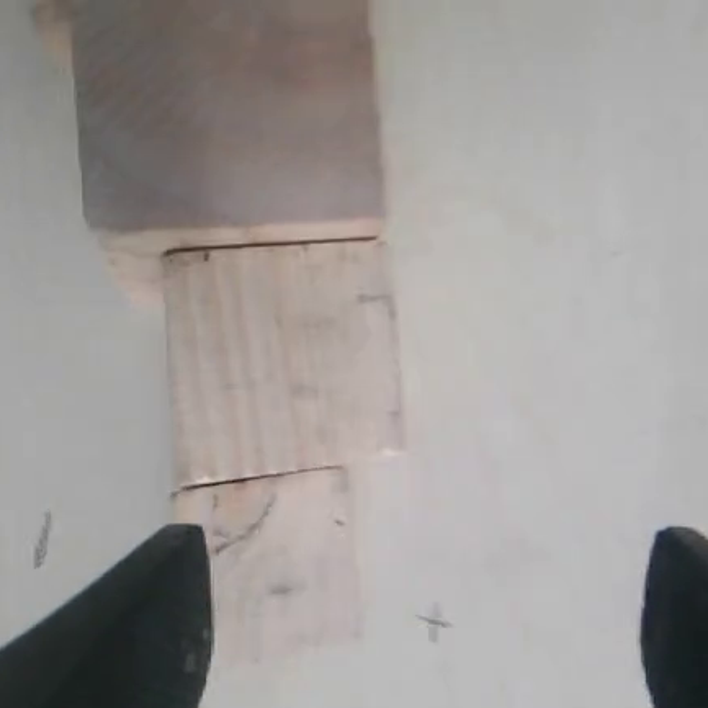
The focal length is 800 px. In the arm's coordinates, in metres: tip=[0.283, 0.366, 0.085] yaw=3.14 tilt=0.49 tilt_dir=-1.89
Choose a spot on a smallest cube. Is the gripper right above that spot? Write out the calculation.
Smallest cube: at (285, 561)
Where the gripper would land: (353, 515)
Error right in the image: about -0.019 m
Error up in the image: about -0.005 m
Image right, in the arm's axes = (cos(yaw), sin(yaw)) = (cos(3.14), sin(3.14)) = (-1.000, 0.002)
Image up, in the arm's axes = (-sin(yaw), cos(yaw)) = (-0.002, -1.000)
Move = error right * image right + error up * image up = -0.019 * (-1.000, 0.002) + (-0.005) * (-0.002, -1.000) = (0.019, 0.005) m
New position = tip + move = (0.283, 0.366) + (0.019, 0.005) = (0.302, 0.371) m
Distance to move = sqrt(0.019^2 + 0.005^2) = 0.01965 m
Lined up (within 0.02 m)? 0.01965 < 0.02, so yes
